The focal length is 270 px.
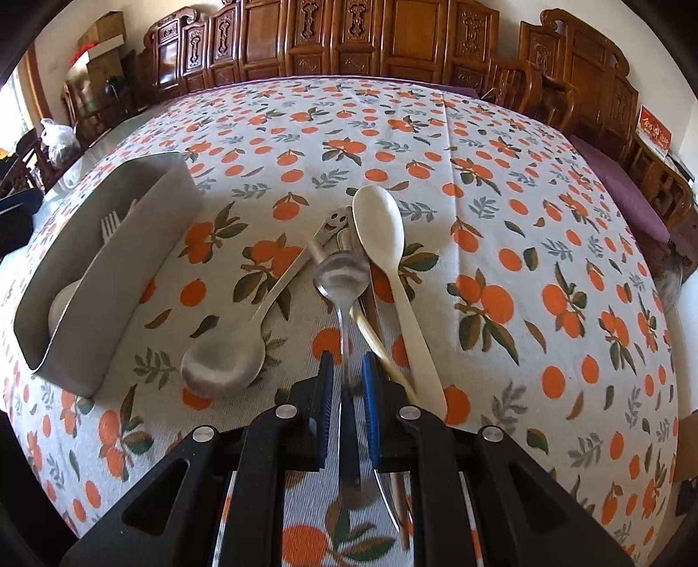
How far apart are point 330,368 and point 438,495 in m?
0.069

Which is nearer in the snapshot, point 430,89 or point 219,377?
point 219,377

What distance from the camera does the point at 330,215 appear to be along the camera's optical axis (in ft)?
0.631

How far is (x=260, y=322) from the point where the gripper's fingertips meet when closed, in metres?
0.057

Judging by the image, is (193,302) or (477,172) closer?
(193,302)

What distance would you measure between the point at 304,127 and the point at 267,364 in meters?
0.291

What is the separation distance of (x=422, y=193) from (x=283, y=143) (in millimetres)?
168

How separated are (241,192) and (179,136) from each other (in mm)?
276

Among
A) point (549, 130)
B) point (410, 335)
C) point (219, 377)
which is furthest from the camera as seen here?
point (549, 130)

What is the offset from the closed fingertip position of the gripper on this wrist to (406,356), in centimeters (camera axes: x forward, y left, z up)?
(0.6, -3.0, 0.4)

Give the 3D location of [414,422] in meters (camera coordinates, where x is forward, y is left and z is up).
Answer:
(0.073, -0.020, -0.039)

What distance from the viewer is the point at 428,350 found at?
13.7cm

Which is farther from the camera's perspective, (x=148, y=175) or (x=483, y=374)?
(x=148, y=175)

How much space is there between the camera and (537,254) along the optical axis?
0.174 metres

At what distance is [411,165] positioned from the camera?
23.3cm

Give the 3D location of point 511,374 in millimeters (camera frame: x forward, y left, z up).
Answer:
(127, -93, -45)

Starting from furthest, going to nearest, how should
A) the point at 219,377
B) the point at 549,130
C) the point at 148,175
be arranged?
the point at 549,130, the point at 148,175, the point at 219,377

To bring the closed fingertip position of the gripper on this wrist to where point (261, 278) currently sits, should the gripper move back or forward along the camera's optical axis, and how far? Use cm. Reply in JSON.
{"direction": "forward", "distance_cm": 3.4}

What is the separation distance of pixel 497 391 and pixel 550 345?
54 mm

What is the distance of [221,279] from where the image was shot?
0.537ft

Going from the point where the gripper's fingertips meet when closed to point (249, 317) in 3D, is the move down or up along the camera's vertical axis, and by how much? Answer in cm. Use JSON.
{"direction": "up", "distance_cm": 2.3}

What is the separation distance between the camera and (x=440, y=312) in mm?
149

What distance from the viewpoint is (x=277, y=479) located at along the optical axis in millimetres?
53

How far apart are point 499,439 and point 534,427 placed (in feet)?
0.270

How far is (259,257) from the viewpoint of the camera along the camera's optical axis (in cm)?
17.3

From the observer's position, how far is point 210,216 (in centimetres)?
19.9

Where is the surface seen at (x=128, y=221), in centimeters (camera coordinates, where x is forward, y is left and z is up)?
(12.8, 14.4, 4.8)
